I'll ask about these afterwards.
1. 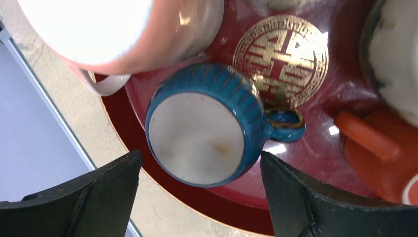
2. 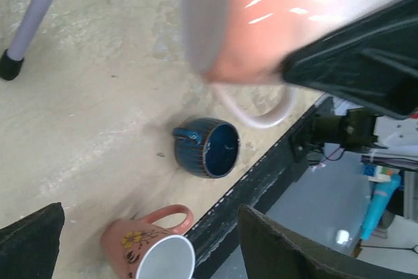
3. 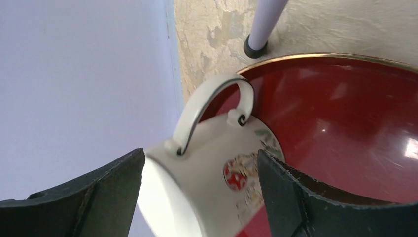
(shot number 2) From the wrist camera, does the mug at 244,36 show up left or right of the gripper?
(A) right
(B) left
(A)
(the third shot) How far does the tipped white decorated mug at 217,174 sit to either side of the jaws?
0.5 in to the right
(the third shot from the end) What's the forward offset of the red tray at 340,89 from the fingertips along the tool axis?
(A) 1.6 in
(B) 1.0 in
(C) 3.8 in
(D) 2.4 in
(A)
